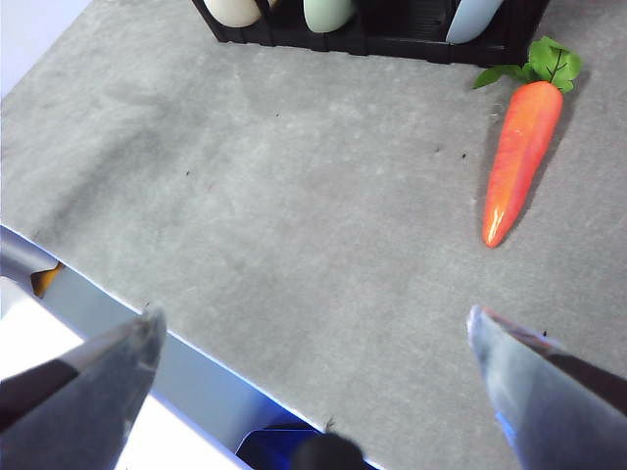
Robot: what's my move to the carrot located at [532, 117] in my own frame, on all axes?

Go 0.163 m to the right, 0.033 m up and 0.236 m forward.

